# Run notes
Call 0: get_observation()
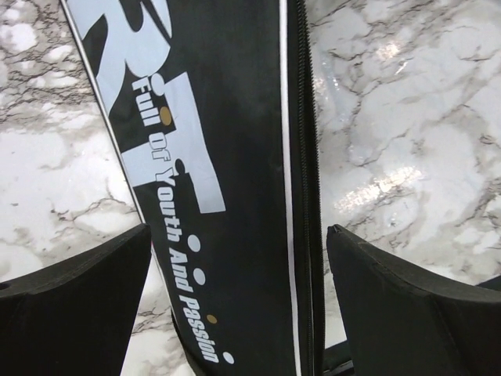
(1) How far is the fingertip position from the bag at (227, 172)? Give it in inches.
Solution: 1.3
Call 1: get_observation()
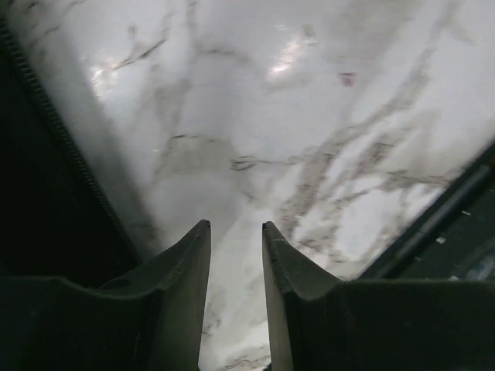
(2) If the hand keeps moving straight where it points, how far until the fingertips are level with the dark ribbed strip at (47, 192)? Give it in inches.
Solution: 0.3
